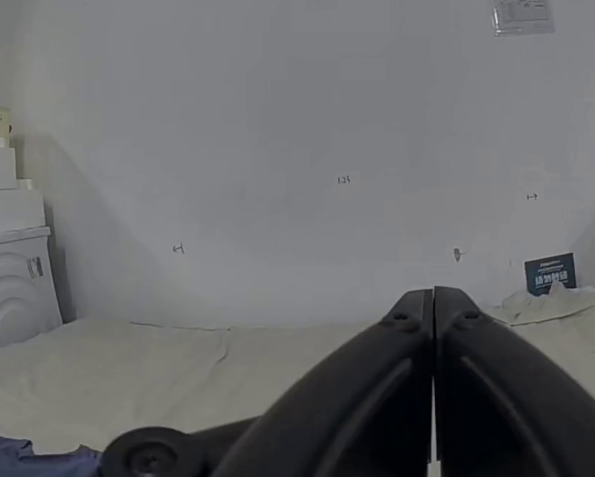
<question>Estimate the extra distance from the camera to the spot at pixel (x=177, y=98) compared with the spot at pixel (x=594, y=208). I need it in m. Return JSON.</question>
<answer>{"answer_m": 0.33}</answer>
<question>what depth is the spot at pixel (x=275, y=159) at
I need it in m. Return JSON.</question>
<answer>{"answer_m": 1.36}</answer>
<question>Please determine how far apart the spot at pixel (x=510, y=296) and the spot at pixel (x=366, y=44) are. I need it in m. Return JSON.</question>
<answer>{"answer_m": 0.94}</answer>
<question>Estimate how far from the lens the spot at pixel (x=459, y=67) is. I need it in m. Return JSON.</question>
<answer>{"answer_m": 1.15}</answer>
